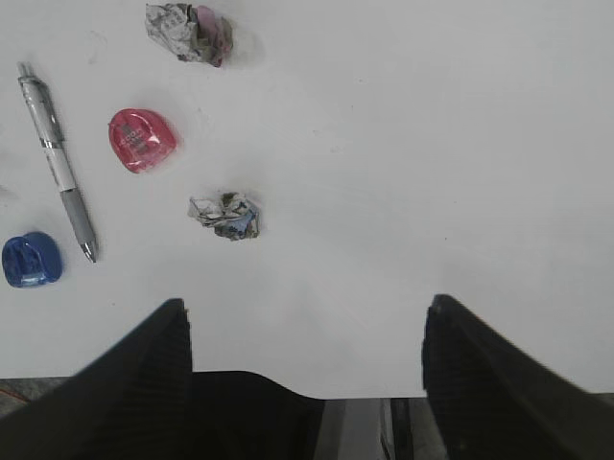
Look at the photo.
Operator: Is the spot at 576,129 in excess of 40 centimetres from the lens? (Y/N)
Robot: N
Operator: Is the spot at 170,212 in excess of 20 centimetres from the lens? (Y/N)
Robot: Y
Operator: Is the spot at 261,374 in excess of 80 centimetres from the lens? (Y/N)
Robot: N
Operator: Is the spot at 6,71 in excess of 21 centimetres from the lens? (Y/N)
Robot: Y
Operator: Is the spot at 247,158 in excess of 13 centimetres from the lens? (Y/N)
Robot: Y
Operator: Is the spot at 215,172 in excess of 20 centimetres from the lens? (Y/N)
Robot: Y
